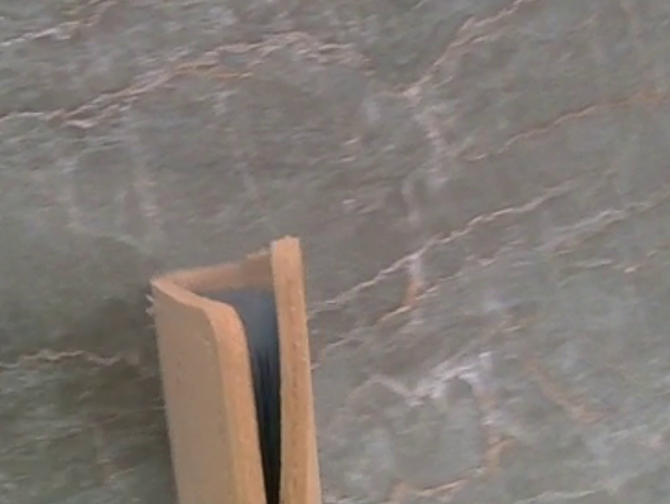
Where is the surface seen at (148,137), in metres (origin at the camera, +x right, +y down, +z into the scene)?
(-0.041, -0.025, 0.158)

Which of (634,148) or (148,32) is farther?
(634,148)

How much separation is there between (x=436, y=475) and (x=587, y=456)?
5.1 centimetres

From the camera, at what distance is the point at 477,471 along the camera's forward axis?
0.19m

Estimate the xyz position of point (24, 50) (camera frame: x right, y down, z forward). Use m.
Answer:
(-0.065, -0.042, 0.148)

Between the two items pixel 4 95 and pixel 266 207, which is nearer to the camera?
pixel 4 95

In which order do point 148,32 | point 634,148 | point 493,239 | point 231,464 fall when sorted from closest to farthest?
point 231,464
point 148,32
point 493,239
point 634,148

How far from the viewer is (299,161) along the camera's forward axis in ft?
0.57

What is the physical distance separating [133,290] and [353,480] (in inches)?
2.70

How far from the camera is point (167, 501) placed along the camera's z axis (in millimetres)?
148

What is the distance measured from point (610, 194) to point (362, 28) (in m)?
0.09

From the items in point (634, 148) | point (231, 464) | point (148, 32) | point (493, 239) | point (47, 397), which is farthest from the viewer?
point (634, 148)

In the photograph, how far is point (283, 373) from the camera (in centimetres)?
8.2

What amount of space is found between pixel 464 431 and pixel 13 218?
120 mm

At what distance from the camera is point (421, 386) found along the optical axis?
18.2 centimetres

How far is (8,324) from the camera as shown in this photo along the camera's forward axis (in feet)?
0.46

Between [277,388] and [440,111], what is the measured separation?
12.9 cm

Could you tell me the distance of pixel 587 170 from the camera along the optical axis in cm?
21.8

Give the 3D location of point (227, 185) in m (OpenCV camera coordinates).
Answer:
(-0.025, -0.015, 0.165)

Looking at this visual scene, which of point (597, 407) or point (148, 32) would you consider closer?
point (148, 32)

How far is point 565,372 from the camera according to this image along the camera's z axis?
204mm

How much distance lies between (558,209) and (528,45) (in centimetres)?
4.8

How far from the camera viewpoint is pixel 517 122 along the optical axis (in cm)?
20.8
